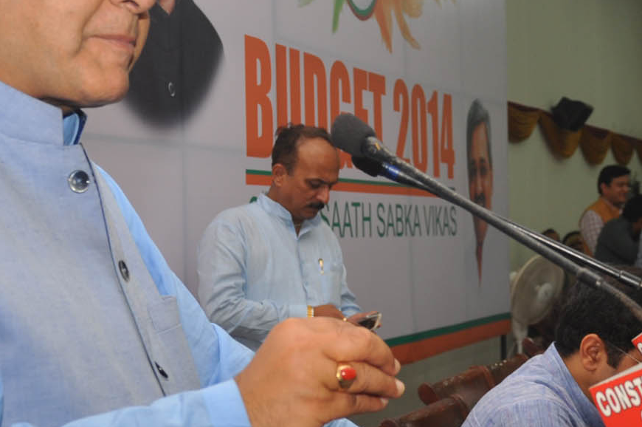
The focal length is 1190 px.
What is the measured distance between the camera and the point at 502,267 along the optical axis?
671 centimetres

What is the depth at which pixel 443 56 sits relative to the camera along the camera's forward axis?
590 cm

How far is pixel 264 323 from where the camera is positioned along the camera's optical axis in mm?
3459

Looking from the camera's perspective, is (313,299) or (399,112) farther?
(399,112)

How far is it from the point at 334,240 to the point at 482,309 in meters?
2.54

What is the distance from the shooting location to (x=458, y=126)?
608 centimetres

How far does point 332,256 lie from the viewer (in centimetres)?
395

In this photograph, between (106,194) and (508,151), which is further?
(508,151)

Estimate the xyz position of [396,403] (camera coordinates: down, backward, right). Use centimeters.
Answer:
(93, -576, 37)

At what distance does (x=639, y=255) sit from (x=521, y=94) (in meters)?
1.79

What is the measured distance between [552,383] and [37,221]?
1220 millimetres

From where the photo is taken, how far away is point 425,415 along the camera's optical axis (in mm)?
2499

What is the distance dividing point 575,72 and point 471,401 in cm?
770

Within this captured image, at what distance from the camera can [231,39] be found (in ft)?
12.7

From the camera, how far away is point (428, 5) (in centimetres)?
575

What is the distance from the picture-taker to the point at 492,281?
655 cm

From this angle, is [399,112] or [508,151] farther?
[508,151]

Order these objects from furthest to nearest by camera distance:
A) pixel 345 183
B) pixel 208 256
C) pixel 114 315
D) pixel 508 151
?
pixel 508 151 > pixel 345 183 > pixel 208 256 > pixel 114 315

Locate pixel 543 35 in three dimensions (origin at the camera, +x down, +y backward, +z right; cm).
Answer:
(-140, -937, 175)

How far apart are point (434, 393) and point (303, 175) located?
34.6 inches

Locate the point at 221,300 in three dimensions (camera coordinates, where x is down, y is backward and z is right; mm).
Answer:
(252, -3444, -288)

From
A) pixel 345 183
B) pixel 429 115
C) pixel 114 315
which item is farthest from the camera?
pixel 429 115

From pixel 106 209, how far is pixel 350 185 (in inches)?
149
